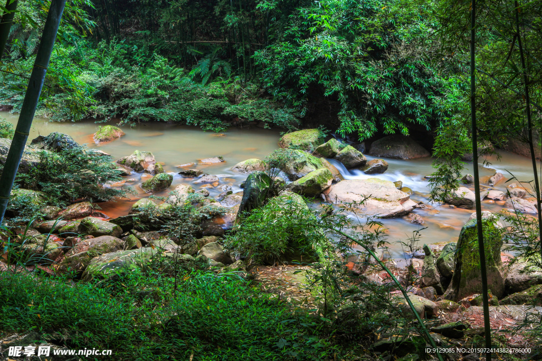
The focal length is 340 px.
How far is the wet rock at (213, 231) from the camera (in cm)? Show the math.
Endpoints: (203, 231), (224, 232)
Physical size ≈ 32.9 cm
Size in the image = √((224 − 203)² + (232 − 231)²) = 21 px
Depth = focal length × physical size / size in the image = 340 × 32.9 / 21 = 532.7 cm
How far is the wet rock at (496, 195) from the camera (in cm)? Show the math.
Endpoints: (486, 195), (504, 196)
Physical size ≈ 38.3 cm
Size in the image = √((504 − 486)² + (196 − 195)²) = 18 px
Depth = focal length × physical size / size in the image = 340 × 38.3 / 18 = 723.4 cm
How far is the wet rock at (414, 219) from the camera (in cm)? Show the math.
Endpoints: (403, 217), (424, 222)
Physical size ≈ 39.2 cm
Size in the image = √((424 − 403)² + (222 − 217)²) = 22 px
Depth = focal length × physical size / size in the image = 340 × 39.2 / 22 = 605.8 cm
